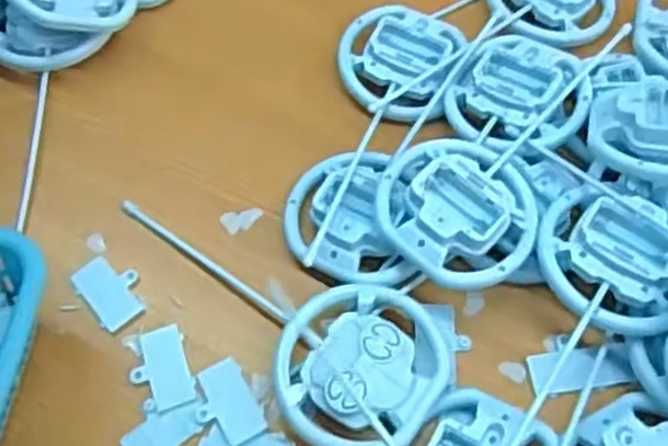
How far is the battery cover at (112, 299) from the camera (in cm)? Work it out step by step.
Endpoints: (90, 260), (132, 320)
Physical span ~ 4.8 cm
Span in the image = sqrt((132 - 90)**2 + (320 - 260)**2) = 73 px
Focal length ~ 820 px
Depth = focal length * physical span / span in the image = 820 * 4.8 / 73 = 53.9 cm
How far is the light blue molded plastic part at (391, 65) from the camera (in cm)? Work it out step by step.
Endpoints: (434, 16), (368, 113)
Physical span ~ 9.0 cm
Span in the image = sqrt((434 - 368)**2 + (113 - 16)**2) = 117 px
Depth = focal length * physical span / span in the image = 820 * 9.0 / 117 = 63.1 cm
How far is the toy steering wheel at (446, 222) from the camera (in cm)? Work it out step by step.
Endpoints: (375, 211), (537, 211)
Physical span ~ 10.5 cm
Span in the image = 537 - 375 = 162 px
Depth = focal length * physical span / span in the image = 820 * 10.5 / 162 = 53.1 cm
